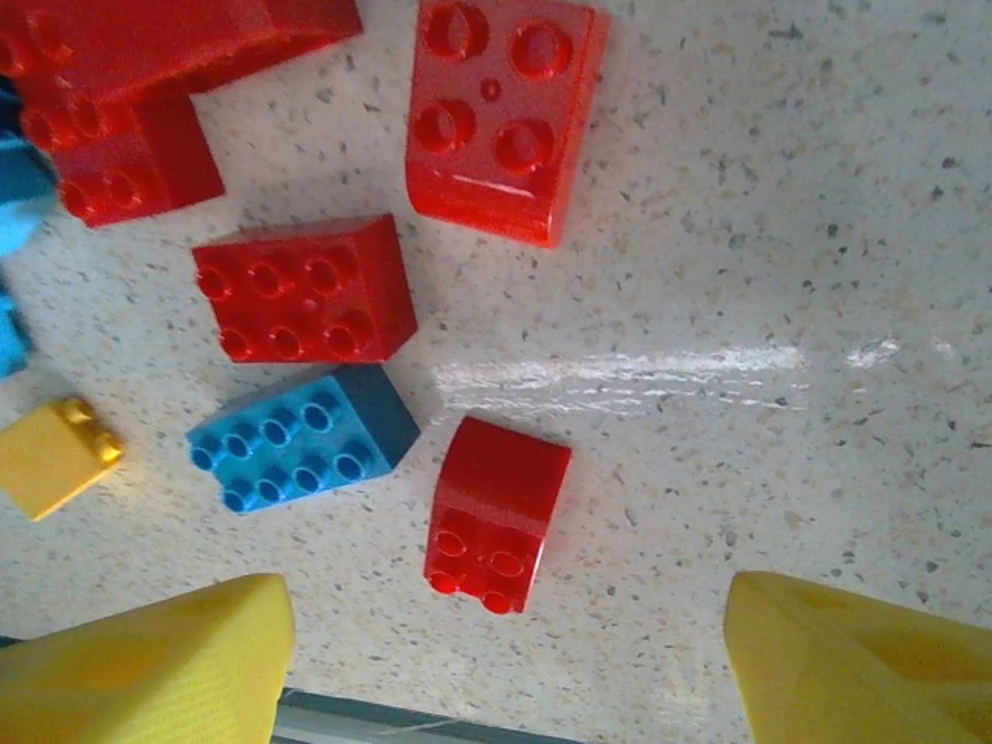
How long is the small red brick located at (498, 512) physically, in inches? Leave out the unit.
2.0

Hey, how wide's the larger red brick located at (303, 287), in inches? Leave out the unit.
1.3

How wide does the hand have to open to take the small red brick located at (498, 512), in inches? Leave out the unit.
1.2

the light blue brick located at (303, 442), width
Answer in inches. Leave out the unit.
1.2

what is distance between the little yellow brick located at (56, 453) and the larger red brick located at (303, 287)
Answer in inches. Leave out the unit.
5.4

What length does the larger red brick located at (303, 287) have, in inches? Leave out the unit.
1.9

Say which is more distant from the camera: the small red brick located at (498, 512) or the speckled tabletop located at (744, 234).
small red brick

